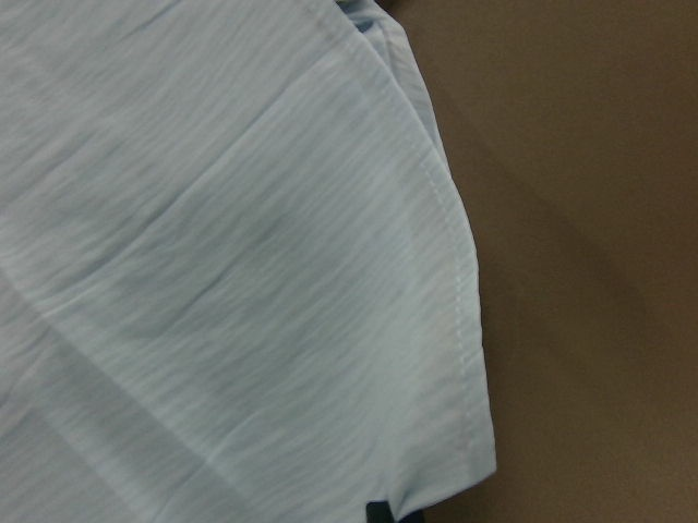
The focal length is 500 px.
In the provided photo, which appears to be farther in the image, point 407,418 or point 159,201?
point 159,201

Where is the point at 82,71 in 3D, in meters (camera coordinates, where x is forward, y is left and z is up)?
(0.195, 0.104, 0.073)

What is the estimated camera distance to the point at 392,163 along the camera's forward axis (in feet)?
0.599

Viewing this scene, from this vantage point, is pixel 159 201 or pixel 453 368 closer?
pixel 453 368

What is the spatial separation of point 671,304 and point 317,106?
5.64 inches

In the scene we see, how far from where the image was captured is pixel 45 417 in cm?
18.6

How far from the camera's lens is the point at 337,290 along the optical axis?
18.1 cm

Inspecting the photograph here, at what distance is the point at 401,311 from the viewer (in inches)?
6.98

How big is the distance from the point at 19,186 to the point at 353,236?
13.2 cm

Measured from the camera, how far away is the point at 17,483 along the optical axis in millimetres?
186

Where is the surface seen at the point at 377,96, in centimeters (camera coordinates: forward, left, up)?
(18.3, -1.0, 5.9)

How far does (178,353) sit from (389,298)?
8.0 cm

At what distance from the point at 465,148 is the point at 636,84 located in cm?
6.4

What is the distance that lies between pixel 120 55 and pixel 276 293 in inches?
4.36

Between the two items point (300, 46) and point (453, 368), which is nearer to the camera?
point (453, 368)

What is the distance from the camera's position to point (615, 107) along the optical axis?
179 mm

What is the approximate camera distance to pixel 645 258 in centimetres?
17.6

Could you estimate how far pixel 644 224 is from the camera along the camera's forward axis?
0.580ft

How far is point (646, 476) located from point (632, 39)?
0.506 ft

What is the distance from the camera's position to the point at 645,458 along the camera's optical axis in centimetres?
17.4

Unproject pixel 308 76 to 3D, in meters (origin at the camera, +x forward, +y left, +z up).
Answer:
(0.185, 0.016, 0.067)
